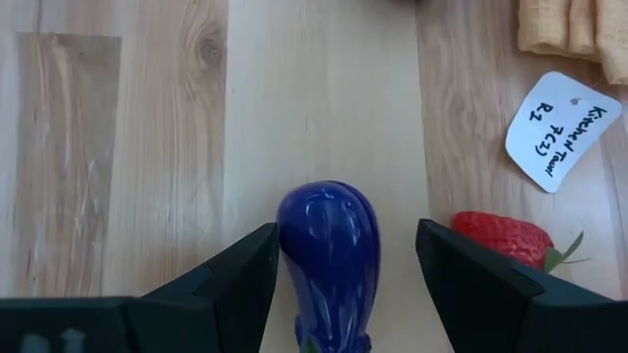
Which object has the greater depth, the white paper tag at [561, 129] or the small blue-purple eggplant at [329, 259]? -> white paper tag
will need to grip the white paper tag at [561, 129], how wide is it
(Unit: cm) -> 4.6
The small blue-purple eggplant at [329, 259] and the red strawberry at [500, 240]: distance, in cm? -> 6.4
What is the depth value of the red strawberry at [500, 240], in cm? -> 11.5
